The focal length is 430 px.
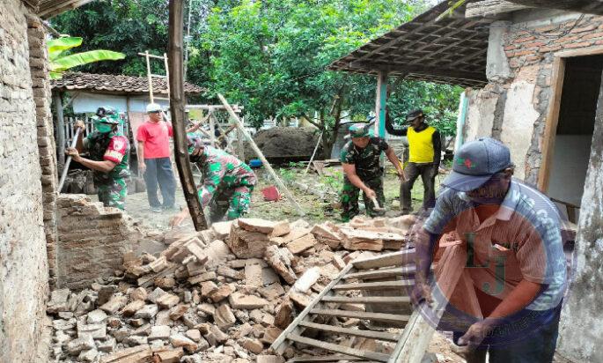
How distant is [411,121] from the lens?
7.28 metres

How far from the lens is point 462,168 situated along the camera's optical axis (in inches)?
79.4

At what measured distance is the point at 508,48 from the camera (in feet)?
18.2

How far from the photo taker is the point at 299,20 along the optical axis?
1143 cm

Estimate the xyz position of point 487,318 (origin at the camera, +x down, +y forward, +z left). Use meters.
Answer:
(0.67, 2.11, -0.91)

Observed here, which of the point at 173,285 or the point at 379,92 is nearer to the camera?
the point at 173,285

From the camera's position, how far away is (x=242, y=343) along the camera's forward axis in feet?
11.8

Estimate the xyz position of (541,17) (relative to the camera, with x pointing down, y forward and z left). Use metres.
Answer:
(-1.93, 5.09, -2.83)

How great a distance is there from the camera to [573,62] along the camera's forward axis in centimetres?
658

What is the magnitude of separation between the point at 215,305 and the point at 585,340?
10.2ft

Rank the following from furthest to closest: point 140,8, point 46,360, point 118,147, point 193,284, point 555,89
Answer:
1. point 140,8
2. point 118,147
3. point 555,89
4. point 193,284
5. point 46,360

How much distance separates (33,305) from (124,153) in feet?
10.7

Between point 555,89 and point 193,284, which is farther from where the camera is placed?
point 555,89

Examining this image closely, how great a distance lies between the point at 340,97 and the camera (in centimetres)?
1200

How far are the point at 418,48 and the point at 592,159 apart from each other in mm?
4333

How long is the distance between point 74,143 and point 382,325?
528 centimetres

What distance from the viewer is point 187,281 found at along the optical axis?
4.26 m

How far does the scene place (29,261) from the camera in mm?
3248

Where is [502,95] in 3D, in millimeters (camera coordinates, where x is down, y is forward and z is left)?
(-1128, 5680, -2637)

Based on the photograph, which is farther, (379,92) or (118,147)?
(379,92)

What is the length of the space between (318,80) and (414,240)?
945 cm

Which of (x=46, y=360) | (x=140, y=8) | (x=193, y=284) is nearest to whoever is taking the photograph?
(x=46, y=360)

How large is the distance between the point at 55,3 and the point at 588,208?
5043 mm
